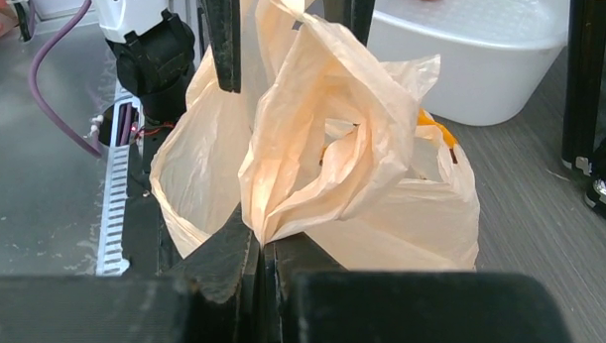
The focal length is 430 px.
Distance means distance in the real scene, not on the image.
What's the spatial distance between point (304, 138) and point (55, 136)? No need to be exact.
0.56 meters
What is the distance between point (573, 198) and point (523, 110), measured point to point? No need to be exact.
0.13 meters
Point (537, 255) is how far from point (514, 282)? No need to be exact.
0.45 meters
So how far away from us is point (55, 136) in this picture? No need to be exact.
0.55 meters
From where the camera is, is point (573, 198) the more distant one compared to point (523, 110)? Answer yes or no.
No
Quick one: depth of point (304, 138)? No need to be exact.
0.11 meters
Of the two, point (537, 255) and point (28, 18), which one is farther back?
Point (28, 18)
